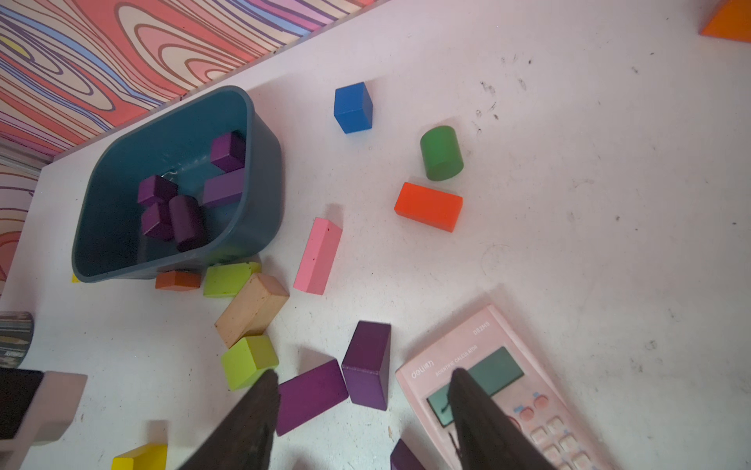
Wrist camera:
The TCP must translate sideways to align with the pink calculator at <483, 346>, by 7.9 cm to the right.
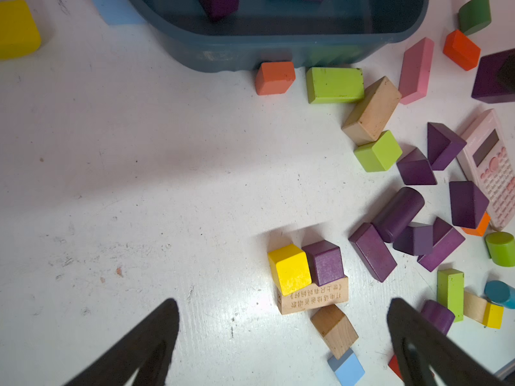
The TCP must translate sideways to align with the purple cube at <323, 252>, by 3.8 cm to the right.
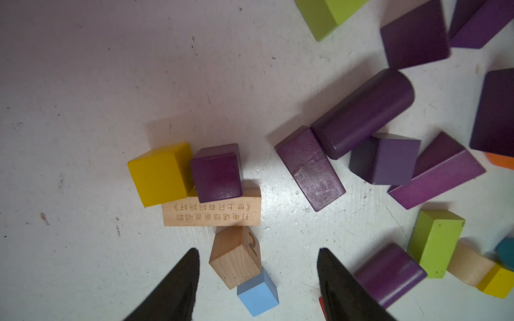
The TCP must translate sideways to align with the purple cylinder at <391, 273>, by 11.4 cm to the right.
